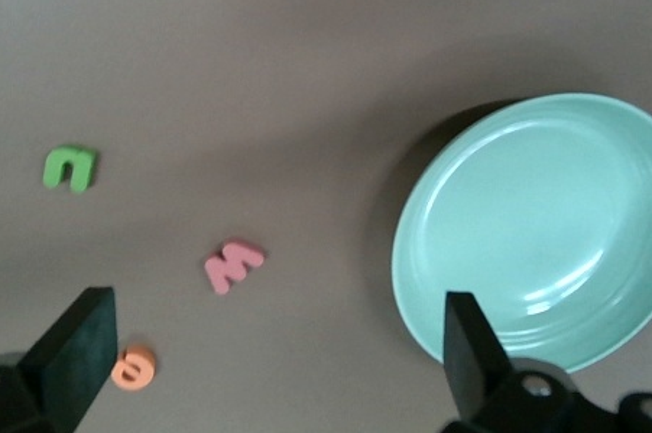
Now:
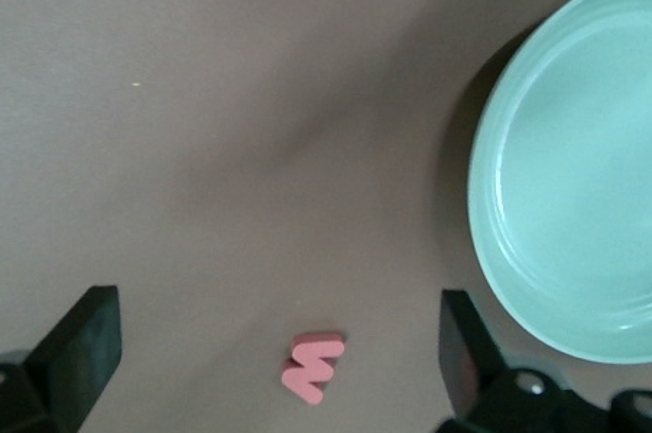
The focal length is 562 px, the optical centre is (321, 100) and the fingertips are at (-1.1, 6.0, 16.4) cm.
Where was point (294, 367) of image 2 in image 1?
[219, 259]
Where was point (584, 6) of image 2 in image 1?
[546, 105]
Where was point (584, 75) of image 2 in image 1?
[522, 155]
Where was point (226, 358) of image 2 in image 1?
[172, 228]
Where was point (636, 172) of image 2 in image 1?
[528, 244]
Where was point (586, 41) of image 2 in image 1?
[535, 131]
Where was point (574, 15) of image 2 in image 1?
[535, 108]
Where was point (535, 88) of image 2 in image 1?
[483, 150]
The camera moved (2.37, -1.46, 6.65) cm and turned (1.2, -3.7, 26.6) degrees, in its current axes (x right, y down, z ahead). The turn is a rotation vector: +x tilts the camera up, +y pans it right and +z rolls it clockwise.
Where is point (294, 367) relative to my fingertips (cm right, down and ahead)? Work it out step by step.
Match in image 1: (219, 259)
Lens distortion: small
Corrected for the turn = (219, 259) rotated by (-1.2, 3.7, -26.6) degrees = (339, 291)
Shift in y = 291 - 367 = -76 px
Pixels from centre = 291 - 100 = 191 px
Depth = (focal length × move down - pixels from centre × move ahead) / shift = (562 × (-1.46) - 191 × 6.65) / (-76) = (-820.52 - 1270.15) / (-76) = -2090.67 / (-76) = 27.5 cm
Right of the camera = (x - centre x) × depth / focal length = (294 - 321) × 27.5 / 562 = -1.3 cm
Down from the camera = (y - centre y) × depth / focal length = (367 - 100) × 27.5 / 562 = 13.1 cm
From the fingertips = (right, down, depth) - fingertips = (-1.3, 13.1, 27.5) - (-1.1, 6.0, 16.4) = (-0.2, 7.1, 11.1) cm
Would closing now pinch that exact spot? no
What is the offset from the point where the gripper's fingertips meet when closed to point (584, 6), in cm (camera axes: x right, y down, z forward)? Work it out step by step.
Match in image 1: (546, 105)
Lens distortion: small, but the shift is too small to rely on once the turn is undone
Estimated depth ≈ 24.8 cm
Right of the camera = (x - centre x) × depth / focal length = (584 - 321) × 24.8 / 562 = 11.6 cm
Down from the camera = (y - centre y) × depth / focal length = (6 - 100) × 24.8 / 562 = -4.1 cm
From the fingertips = (right, down, depth) - fingertips = (11.6, -4.1, 24.8) - (-1.1, 6.0, 16.4) = (12.7, -10.1, 8.4) cm
Would closing now pinch that exact spot? no
